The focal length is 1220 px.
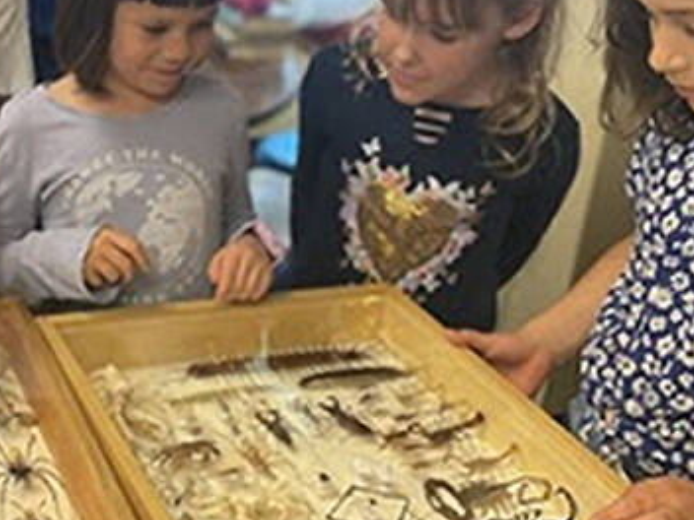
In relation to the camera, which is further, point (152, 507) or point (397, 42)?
point (397, 42)

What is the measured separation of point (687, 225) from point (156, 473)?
57 centimetres

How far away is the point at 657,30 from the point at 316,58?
1.86 ft

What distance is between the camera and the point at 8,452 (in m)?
1.08

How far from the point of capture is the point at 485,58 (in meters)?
1.42

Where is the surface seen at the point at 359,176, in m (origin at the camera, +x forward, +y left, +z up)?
(1.52, -0.02, 0.10)

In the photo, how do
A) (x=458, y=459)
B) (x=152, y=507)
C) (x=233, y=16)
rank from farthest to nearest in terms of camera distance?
(x=233, y=16) → (x=458, y=459) → (x=152, y=507)

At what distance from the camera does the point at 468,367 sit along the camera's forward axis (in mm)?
1295

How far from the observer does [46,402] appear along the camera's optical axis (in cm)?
112

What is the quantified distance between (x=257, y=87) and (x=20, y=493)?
0.80m

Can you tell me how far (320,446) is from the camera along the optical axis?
3.90ft

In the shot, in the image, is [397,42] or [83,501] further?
[397,42]

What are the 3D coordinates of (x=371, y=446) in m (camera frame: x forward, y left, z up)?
(1.21, -0.02, -0.18)

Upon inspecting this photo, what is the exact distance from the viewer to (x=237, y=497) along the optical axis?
3.55 ft

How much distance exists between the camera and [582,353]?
140 cm

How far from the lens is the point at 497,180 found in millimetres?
1506

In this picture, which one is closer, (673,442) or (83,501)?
(83,501)

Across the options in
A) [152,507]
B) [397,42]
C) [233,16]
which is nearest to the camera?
[152,507]

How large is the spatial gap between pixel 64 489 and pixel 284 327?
1.26ft

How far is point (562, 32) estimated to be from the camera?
142 cm

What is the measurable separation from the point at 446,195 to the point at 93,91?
1.45 ft

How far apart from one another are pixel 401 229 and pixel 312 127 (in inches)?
7.5

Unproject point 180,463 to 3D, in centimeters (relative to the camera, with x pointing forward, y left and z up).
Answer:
(111, 15, -19)
